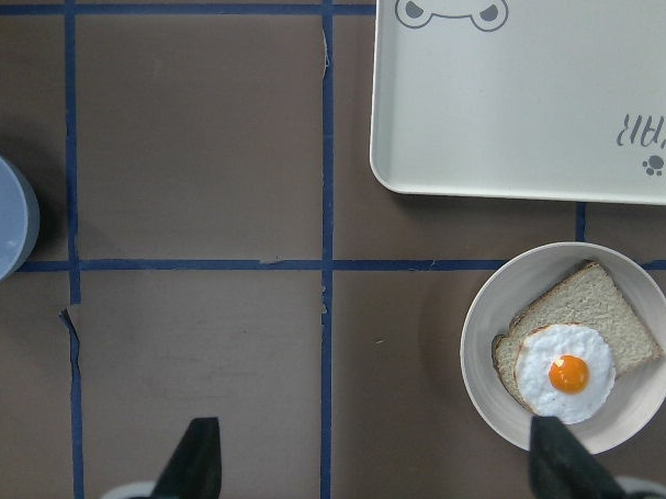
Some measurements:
The surface at (x=500, y=488) lies at roughly 49.4 centimetres from the camera.
The camera's distance to the surface at (x=602, y=451) comes out to 46.5 centimetres.
Along the camera's viewing axis, the surface at (x=281, y=316) is 48.4 centimetres out.
From where the picture was taken, the surface at (x=52, y=372) is about 48.5 centimetres away.
The camera sees the surface at (x=363, y=298) at a depth of 48.4 centimetres.
Taking depth into account, the surface at (x=470, y=56) and the surface at (x=653, y=204) are 21.8 centimetres apart.
